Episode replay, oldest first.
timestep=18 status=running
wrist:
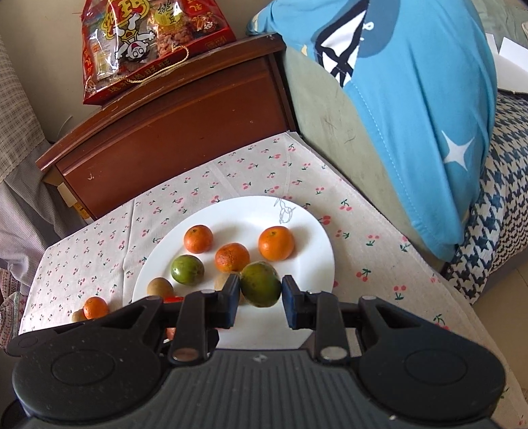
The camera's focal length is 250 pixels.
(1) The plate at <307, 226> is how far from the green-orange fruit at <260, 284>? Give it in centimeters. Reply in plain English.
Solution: It comes to 10.8 cm.
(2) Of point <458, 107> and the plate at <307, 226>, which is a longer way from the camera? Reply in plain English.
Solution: The plate at <307, 226>, I'd say.
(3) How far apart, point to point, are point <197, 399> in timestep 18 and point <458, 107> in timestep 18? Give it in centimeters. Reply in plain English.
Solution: The distance is about 16.5 cm.
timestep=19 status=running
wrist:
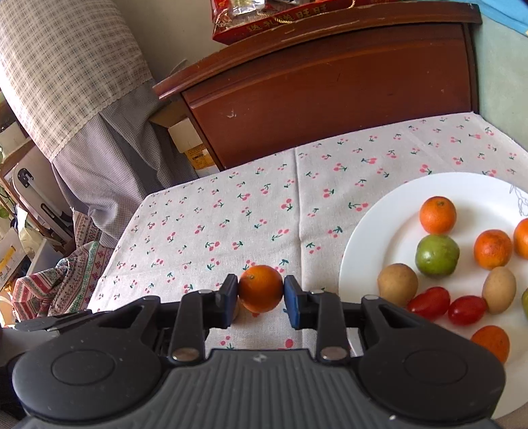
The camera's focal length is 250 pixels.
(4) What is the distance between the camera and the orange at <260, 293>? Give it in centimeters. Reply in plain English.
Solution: Its depth is about 13.0 cm.
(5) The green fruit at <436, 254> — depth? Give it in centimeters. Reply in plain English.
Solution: 12.9 cm or so.
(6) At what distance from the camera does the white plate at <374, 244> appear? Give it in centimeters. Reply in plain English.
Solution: Around 17.7 cm.
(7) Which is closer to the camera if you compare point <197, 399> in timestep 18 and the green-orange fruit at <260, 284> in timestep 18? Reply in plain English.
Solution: I'd say point <197, 399> in timestep 18.
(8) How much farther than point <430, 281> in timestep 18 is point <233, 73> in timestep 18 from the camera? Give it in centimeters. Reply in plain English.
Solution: Roughly 18.0 cm.
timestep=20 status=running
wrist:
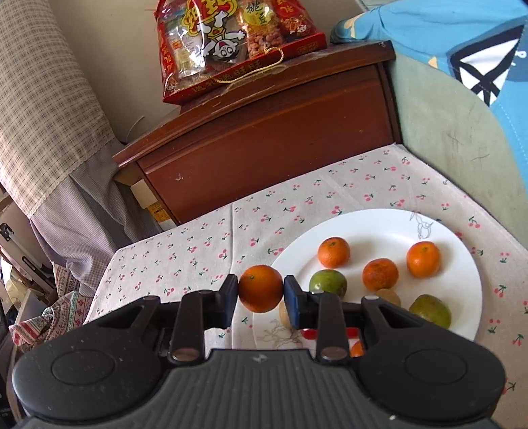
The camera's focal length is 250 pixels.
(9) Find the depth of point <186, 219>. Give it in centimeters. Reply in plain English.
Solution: It's 47.1 cm away.
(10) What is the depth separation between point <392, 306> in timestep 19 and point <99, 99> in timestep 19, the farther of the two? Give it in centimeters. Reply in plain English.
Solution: My estimate is 35.4 cm.
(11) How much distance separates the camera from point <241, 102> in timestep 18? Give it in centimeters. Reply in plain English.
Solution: I'd say 37.2 cm.
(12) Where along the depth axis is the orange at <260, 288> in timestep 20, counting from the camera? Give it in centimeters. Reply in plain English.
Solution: Close to 13.1 cm.
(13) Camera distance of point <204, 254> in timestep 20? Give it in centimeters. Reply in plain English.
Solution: The depth is 34.0 cm.
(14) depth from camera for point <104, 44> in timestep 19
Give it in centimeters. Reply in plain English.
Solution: Somewhere near 39.9 cm.
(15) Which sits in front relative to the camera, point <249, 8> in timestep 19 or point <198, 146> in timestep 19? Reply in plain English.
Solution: Point <249, 8> in timestep 19 sits closer.
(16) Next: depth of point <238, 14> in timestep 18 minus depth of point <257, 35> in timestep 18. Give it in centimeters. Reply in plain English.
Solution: Something like 20.9 cm.
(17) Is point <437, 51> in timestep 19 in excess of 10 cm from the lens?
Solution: Yes.
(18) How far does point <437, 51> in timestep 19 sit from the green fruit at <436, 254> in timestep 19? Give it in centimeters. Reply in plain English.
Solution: About 28.5 cm, straight-line.
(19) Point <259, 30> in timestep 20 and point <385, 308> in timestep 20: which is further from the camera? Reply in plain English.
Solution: Point <259, 30> in timestep 20, it's more distant.
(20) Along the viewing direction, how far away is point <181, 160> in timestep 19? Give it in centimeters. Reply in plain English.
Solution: It's about 59.0 cm away.
